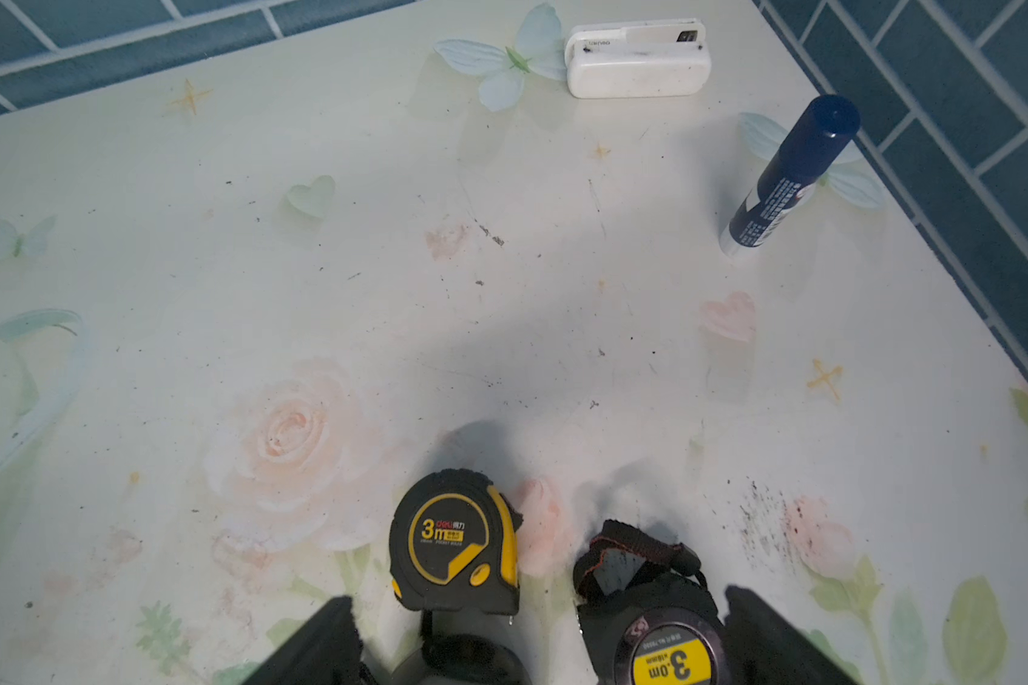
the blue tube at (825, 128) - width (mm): 25
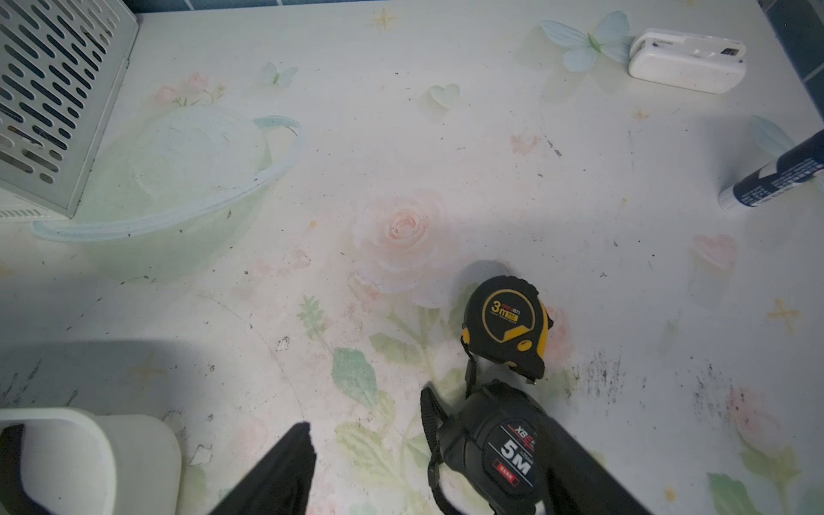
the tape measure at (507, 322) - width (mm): 61
